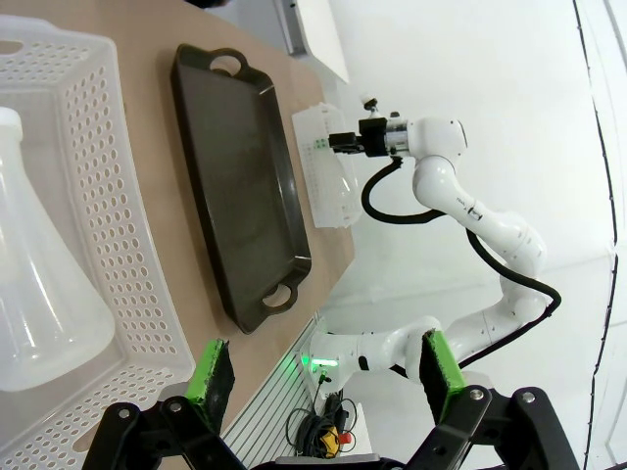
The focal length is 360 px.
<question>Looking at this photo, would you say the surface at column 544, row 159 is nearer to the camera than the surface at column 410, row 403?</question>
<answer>Yes</answer>
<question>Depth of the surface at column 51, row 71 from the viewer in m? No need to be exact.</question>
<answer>0.2</answer>
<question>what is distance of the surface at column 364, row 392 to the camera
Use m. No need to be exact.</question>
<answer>2.1</answer>
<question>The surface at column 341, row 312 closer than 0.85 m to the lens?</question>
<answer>No</answer>
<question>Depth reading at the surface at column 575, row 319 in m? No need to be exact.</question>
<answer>1.7</answer>
